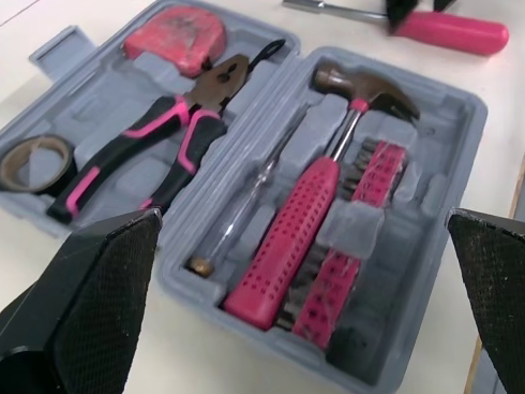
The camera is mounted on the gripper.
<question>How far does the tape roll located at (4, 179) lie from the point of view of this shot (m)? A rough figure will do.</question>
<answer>Approx. 0.23 meters</answer>
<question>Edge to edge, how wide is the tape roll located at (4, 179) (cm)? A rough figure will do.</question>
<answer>Approx. 4 centimeters</answer>
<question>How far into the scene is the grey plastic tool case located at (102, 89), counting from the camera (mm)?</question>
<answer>Approx. 282 millimeters</answer>
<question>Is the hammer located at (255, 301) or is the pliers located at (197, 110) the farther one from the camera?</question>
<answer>The pliers</answer>
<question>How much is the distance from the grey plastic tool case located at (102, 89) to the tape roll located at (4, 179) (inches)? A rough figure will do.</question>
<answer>Approx. 3 inches</answer>
